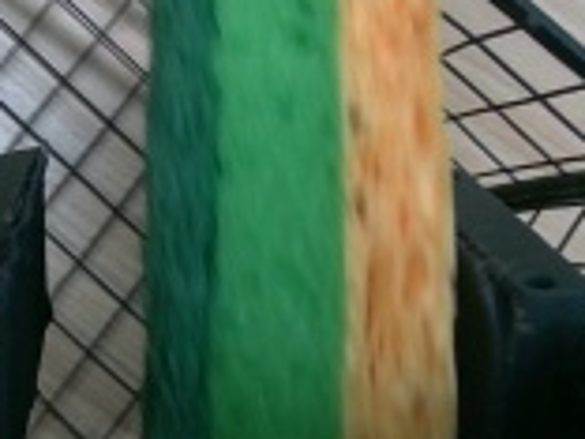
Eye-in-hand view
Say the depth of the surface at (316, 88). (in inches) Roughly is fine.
Approximately 3 in
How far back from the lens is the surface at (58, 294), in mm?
Approximately 160 mm
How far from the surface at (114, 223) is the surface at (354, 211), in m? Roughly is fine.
Approximately 0.10 m
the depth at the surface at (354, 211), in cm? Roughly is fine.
Approximately 7 cm
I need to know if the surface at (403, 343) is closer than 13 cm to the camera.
Yes
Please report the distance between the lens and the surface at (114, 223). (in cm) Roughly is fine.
Approximately 16 cm
